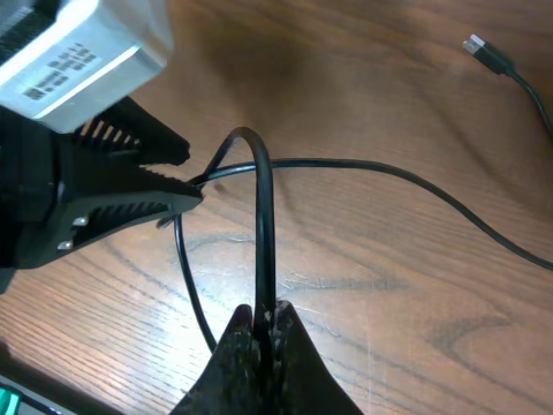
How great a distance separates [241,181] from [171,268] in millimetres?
104

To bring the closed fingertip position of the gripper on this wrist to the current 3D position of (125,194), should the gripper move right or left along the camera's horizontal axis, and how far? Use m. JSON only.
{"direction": "left", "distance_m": 0.052}

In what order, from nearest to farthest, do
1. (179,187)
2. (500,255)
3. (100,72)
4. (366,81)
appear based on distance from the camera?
1. (100,72)
2. (179,187)
3. (500,255)
4. (366,81)

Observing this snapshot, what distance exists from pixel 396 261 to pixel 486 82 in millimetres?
165

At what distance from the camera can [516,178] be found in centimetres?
30.8

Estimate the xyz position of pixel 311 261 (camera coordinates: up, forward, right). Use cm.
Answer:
(-4.6, 32.7, 3.0)

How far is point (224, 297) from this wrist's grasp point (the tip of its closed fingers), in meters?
0.250

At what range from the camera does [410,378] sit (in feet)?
1.015

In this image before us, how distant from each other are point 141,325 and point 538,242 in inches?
13.63

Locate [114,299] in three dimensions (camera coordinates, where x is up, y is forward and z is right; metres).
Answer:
(-0.088, 0.352, -0.156)

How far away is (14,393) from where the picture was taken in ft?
1.124

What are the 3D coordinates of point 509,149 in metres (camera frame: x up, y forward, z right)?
(0.047, 0.310, 0.188)

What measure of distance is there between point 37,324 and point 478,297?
409 millimetres

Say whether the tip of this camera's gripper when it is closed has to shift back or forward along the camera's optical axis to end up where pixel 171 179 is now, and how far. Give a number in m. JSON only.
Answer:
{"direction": "forward", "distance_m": 0.072}

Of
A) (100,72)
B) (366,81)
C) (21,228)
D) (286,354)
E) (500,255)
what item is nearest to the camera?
(286,354)

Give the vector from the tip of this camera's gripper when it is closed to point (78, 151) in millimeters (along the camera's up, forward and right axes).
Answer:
(54, 32, -64)

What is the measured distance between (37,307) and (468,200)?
16.35 inches

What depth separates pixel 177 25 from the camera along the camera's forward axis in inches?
14.17

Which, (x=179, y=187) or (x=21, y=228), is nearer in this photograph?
(x=21, y=228)

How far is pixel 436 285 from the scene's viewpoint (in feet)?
1.021

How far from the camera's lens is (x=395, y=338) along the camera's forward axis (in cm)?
31.3

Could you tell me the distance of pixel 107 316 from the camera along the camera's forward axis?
0.352m

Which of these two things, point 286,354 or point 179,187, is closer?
point 286,354

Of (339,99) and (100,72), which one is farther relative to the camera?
(339,99)

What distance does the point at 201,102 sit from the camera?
1.152 ft

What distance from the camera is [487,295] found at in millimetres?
305

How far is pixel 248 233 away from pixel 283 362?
10.63 inches
